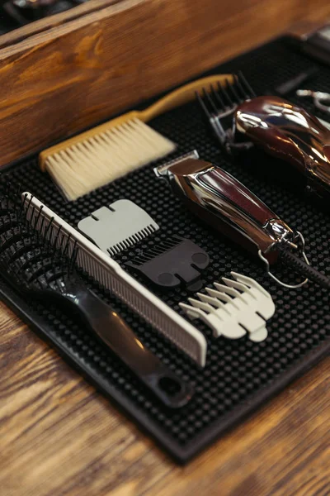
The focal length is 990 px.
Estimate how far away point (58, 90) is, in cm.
82.4
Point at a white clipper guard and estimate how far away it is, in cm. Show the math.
Location: (233, 308)
Endpoints: (179, 303), (274, 312)
Size in pixels = √((274 − 179)² + (312 − 303)²) = 95 px
Actual size ≈ 6.6 cm
Depth = focal length × actual size / size in pixels = 990 × 6.6 / 95 = 68.8 cm
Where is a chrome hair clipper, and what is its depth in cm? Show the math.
Location: (233, 210)
Endpoints: (169, 162), (329, 284)
Size in pixels = √((329 − 169)² + (284 − 162)²) = 201 px
Actual size ≈ 14.7 cm
Depth = focal length × actual size / size in pixels = 990 × 14.7 / 201 = 72.4 cm
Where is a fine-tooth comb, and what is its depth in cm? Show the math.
Location: (120, 282)
Endpoints: (22, 197), (205, 356)
Size in pixels = √((205 − 22)² + (356 − 197)²) = 242 px
Actual size ≈ 16.6 cm
Depth = focal length × actual size / size in pixels = 990 × 16.6 / 242 = 67.9 cm
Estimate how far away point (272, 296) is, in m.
0.701
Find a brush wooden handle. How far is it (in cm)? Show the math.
Location: (136, 114)
Endpoints: (39, 159), (230, 74)
Size in pixels = √((230 − 39)² + (159 − 74)²) = 209 px
Actual size ≈ 18.6 cm
Depth = focal length × actual size / size in pixels = 990 × 18.6 / 209 = 88.1 cm
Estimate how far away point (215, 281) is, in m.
0.710
